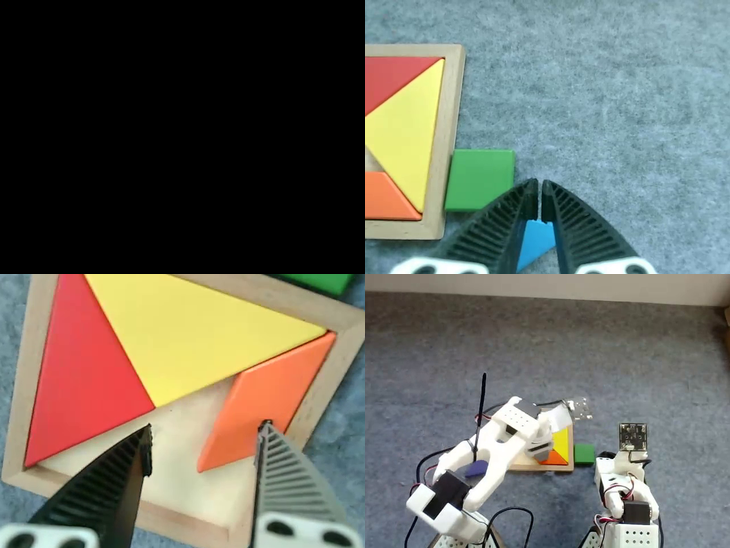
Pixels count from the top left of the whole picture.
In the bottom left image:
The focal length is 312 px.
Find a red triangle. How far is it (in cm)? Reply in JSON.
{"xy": [87, 376], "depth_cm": 12.5}
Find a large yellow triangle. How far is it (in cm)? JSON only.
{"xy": [183, 334], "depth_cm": 11.5}
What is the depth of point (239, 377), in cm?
12.0
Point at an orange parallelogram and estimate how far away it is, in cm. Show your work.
Pixel: (267, 397)
Endpoints: (232, 384), (292, 417)
Apparent span = sqrt((292 - 232)**2 + (417 - 384)**2) = 68 px
True span ~ 2.7 cm
Depth = focal length * true span / apparent span = 312 * 2.7 / 68 = 12.4 cm
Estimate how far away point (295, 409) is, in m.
0.122
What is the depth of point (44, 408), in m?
0.133
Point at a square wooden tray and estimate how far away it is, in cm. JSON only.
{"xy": [225, 279], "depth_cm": 10.9}
